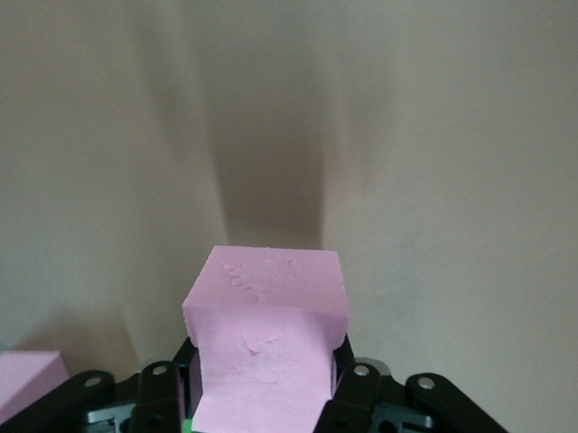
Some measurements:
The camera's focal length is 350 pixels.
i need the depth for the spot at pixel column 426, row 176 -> 8.3 in.
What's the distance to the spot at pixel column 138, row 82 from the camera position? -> 8.5 in.
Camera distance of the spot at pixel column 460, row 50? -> 7.3 in.
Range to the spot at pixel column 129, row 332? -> 11.4 in.
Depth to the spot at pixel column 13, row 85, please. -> 9.0 in.
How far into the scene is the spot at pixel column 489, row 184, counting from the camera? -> 8.1 in.
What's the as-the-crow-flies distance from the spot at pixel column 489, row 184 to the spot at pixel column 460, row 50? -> 3.1 in.
